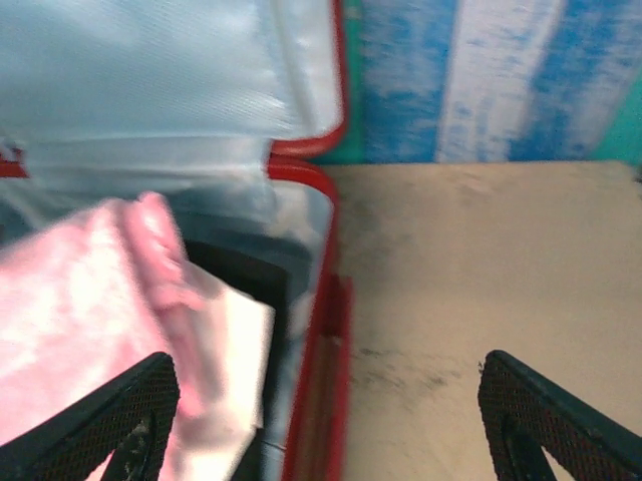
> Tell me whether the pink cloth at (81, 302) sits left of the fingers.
Yes
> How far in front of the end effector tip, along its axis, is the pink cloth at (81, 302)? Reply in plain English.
Projected onto the approach axis, the distance from the fingertips to the pink cloth at (81, 302) comes to 4.8 inches.
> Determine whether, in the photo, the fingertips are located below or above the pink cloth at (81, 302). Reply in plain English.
In the photo, the fingertips are below the pink cloth at (81, 302).
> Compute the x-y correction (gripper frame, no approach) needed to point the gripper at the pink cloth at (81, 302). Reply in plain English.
To line the gripper up with the pink cloth at (81, 302) in its own frame, it should move 5.9 inches left and 2.9 inches down.
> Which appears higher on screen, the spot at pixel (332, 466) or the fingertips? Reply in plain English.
In the picture, the fingertips appear higher than the spot at pixel (332, 466).
